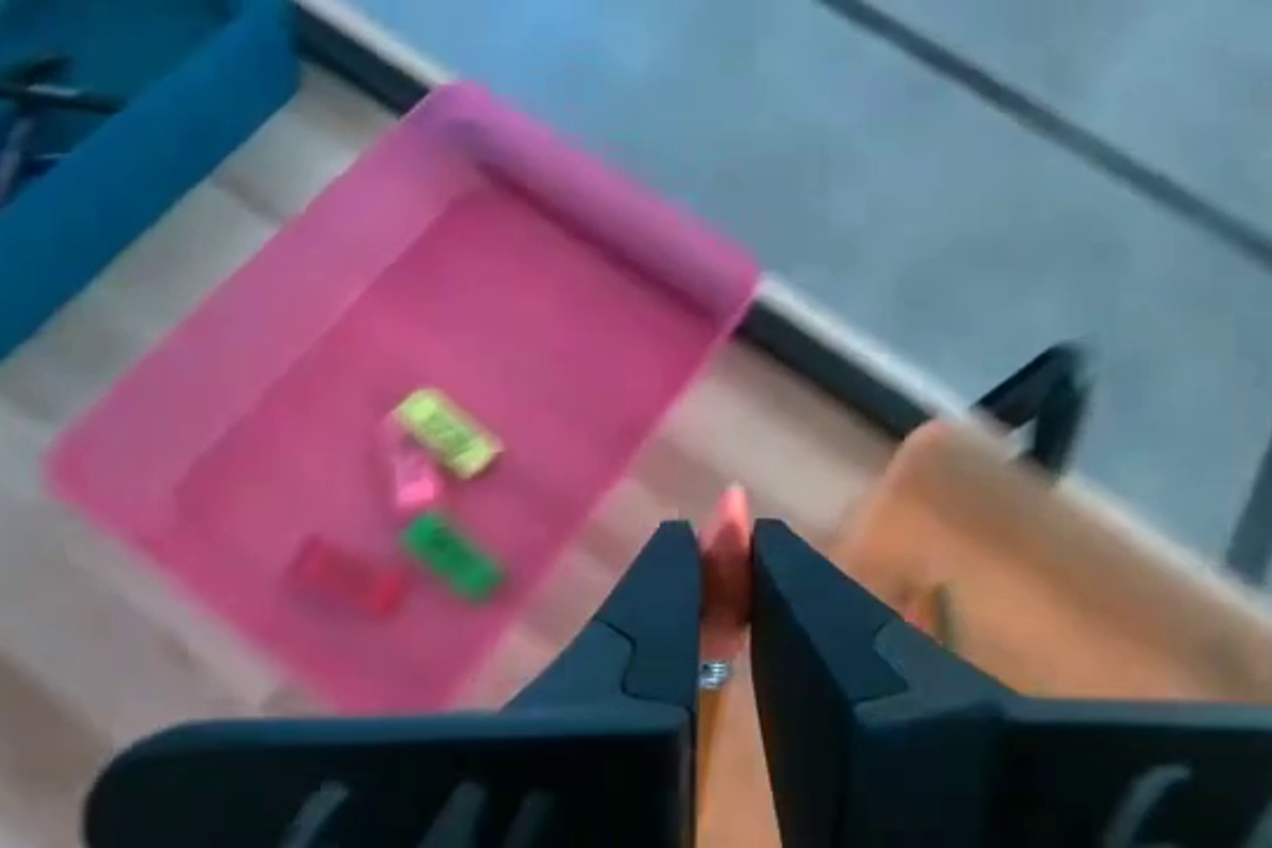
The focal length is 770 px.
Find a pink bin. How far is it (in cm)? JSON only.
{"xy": [486, 274], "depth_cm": 40.9}
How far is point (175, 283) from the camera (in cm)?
38.8
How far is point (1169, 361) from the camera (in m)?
1.459
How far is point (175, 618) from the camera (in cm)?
33.4
